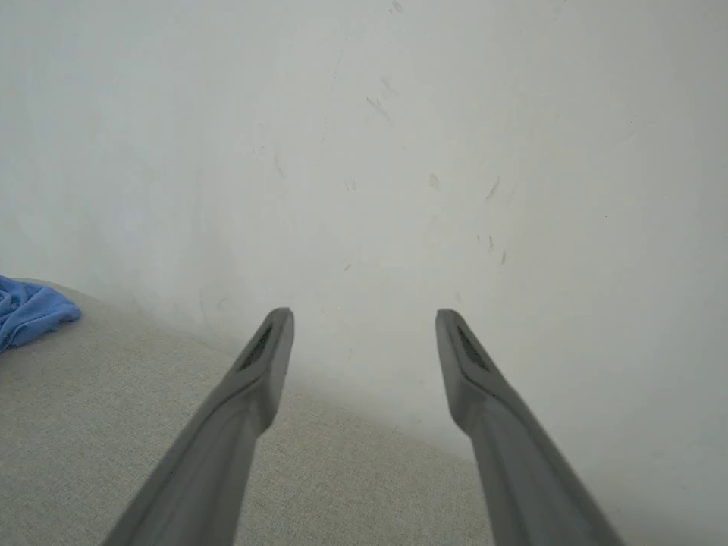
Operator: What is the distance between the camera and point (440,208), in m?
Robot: 0.424 metres
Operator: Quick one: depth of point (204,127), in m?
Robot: 0.504 metres
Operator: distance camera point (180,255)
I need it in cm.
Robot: 59.4 centimetres
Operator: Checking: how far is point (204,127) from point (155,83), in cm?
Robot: 9.8 centimetres
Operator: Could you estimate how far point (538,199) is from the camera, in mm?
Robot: 385 millimetres
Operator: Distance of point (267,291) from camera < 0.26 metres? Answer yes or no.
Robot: no
